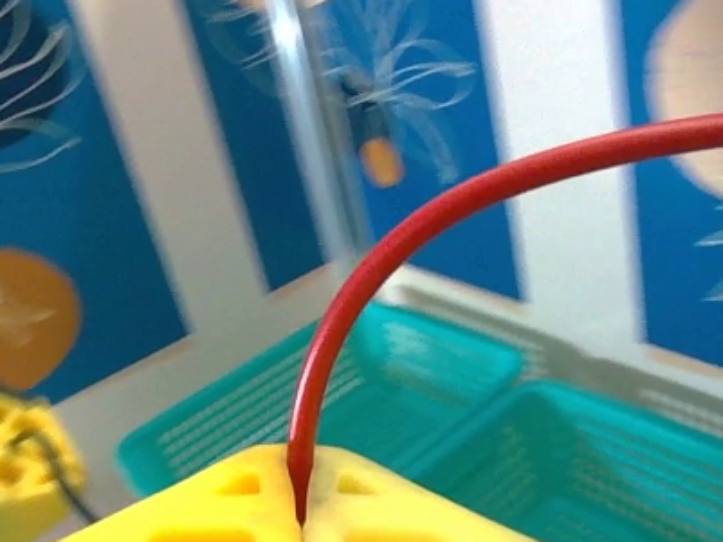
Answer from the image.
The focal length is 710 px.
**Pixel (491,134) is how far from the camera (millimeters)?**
670mm

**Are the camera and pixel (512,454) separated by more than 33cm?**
yes

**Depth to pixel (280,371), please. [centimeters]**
80.5cm

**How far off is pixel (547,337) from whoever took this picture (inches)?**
28.9in

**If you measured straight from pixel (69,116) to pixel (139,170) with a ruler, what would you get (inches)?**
3.7in

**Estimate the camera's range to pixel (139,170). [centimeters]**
75.0cm

